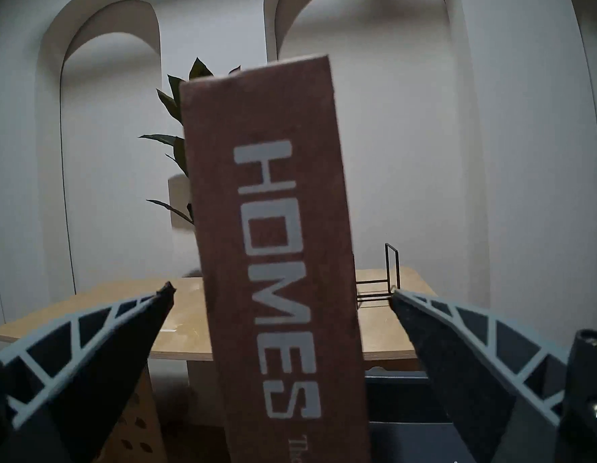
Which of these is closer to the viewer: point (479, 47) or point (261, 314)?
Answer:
Point (261, 314).
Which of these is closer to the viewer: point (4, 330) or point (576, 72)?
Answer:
Point (4, 330).
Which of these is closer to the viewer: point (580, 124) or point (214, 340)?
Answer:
Point (214, 340).
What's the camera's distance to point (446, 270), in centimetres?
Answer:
143.5cm.
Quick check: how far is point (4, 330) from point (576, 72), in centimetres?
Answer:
212.0cm.
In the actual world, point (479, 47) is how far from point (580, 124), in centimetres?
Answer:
49.8cm.
